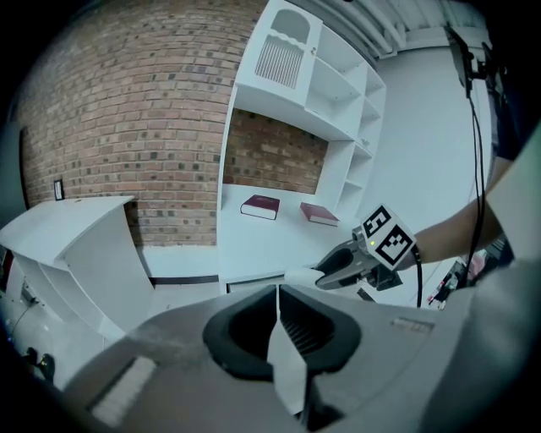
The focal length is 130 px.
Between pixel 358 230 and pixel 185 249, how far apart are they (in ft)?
3.336

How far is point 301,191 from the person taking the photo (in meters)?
0.996

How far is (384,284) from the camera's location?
0.171m

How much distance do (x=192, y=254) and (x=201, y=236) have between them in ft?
0.522

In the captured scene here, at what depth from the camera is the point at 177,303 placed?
0.729m

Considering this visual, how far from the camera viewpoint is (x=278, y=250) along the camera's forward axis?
354mm

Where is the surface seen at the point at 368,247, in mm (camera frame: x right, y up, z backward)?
(144, -42, -166)

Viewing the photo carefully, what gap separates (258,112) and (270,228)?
634mm

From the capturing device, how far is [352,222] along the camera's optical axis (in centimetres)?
77.8

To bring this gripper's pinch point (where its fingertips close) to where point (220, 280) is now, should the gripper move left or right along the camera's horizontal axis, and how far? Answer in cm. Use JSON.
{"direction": "left", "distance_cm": 11.6}

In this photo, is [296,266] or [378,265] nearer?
[378,265]

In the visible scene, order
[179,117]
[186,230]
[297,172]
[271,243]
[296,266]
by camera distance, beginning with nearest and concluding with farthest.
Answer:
[296,266], [271,243], [179,117], [186,230], [297,172]

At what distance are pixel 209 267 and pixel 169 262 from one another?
311 mm

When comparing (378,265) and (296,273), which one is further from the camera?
(296,273)

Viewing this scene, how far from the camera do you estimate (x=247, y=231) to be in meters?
0.422

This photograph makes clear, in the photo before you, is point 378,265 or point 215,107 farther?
point 215,107

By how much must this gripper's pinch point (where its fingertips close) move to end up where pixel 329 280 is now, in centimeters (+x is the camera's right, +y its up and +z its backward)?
(9.9, -6.3, -11.0)

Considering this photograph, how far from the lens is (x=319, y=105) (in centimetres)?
66.3

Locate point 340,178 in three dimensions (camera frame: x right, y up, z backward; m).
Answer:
(0.429, 0.270, -0.745)

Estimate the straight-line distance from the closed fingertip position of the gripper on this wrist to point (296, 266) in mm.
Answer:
207

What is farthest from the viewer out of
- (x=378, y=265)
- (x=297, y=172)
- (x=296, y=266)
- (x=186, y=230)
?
(x=297, y=172)

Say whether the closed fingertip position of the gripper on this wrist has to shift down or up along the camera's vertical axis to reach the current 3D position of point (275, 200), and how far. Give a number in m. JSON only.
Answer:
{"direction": "up", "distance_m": 0.155}

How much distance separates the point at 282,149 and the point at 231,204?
51.0 cm

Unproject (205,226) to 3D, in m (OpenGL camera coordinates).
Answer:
(-0.469, -0.044, -0.819)

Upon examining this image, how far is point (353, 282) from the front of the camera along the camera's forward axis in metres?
0.198

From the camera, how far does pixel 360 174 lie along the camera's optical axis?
833 mm

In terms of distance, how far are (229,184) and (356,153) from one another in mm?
921
